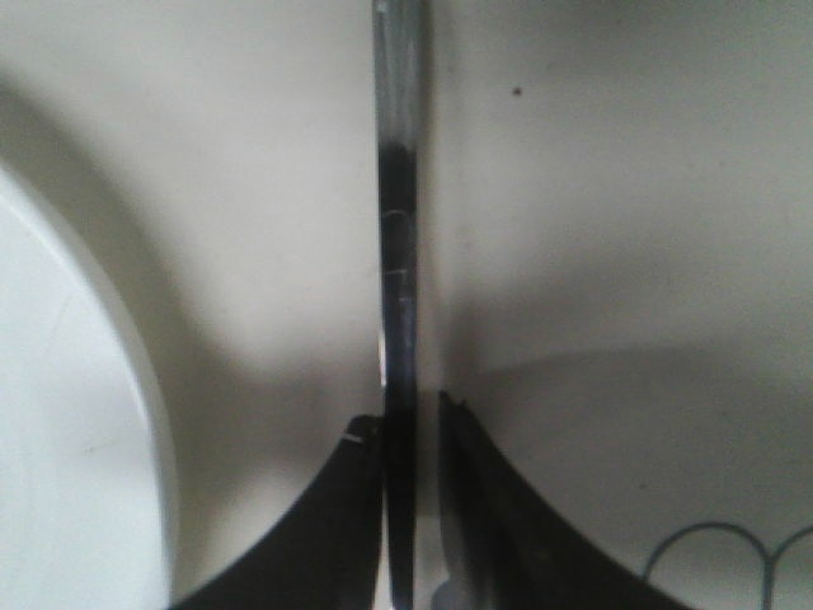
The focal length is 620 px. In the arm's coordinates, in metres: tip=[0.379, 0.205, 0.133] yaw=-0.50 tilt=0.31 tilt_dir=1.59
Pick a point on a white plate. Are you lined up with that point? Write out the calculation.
White plate: at (85, 456)
Going straight down, the gripper lands at: (424, 447)
Gap right in the image ≈ -0.068 m
Gap up in the image ≈ -0.001 m
Image right, in the arm's axes = (cos(yaw), sin(yaw)) = (cos(-0.50), sin(-0.50)) = (0.878, -0.479)
Image up, in the arm's axes = (-sin(yaw), cos(yaw)) = (0.479, 0.878)
Move = gap right × image right + gap up × image up = -0.068 × (0.878, -0.479) + (-0.001) × (0.479, 0.878) = (-0.060, 0.032) m
New position = tip + move = (0.379, 0.205) + (-0.060, 0.032) = (0.319, 0.237) m
Length of the move = √((-0.060)² + 0.032²) = 0.068 m
Lined up (within 0.02 m)? 0.068 ≥ 0.02, so no
